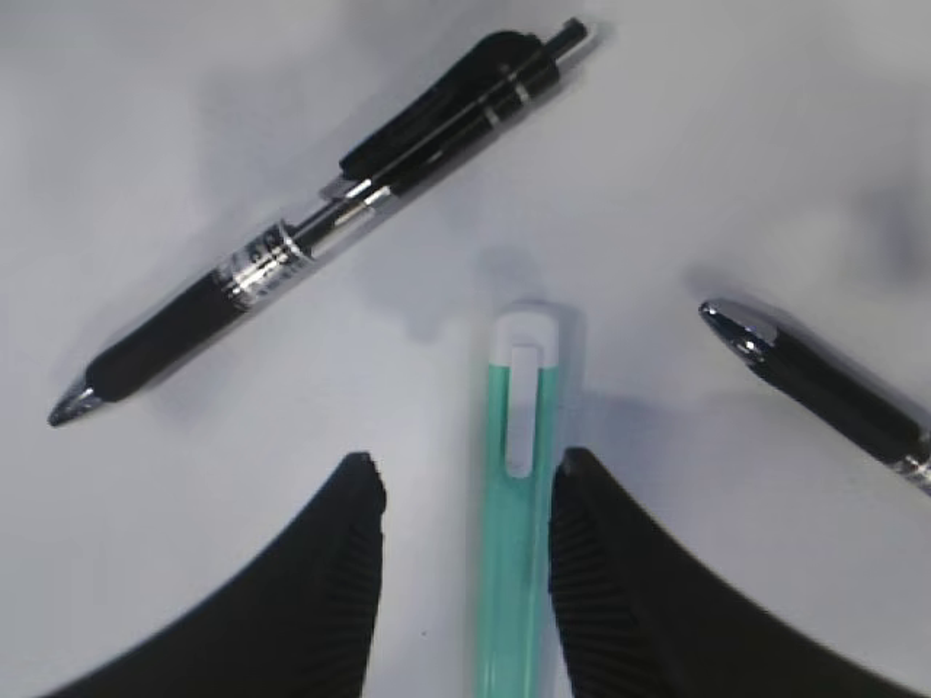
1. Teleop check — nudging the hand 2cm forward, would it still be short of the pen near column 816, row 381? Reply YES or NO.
YES.
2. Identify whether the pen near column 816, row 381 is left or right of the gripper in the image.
Right.
